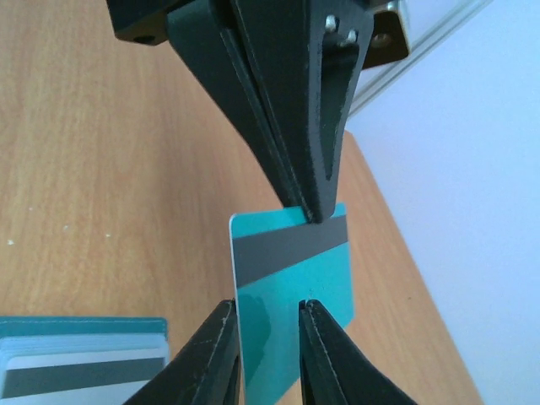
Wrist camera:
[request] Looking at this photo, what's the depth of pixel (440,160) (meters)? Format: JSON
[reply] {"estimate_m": 0.652}
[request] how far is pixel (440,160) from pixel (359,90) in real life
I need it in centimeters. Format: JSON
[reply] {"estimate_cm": 26.5}
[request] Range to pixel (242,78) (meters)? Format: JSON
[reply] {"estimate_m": 0.097}
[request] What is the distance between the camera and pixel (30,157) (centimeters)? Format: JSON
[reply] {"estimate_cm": 24.7}
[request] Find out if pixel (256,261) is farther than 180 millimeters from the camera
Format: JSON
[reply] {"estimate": false}
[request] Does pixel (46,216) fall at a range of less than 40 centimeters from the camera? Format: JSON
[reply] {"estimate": true}
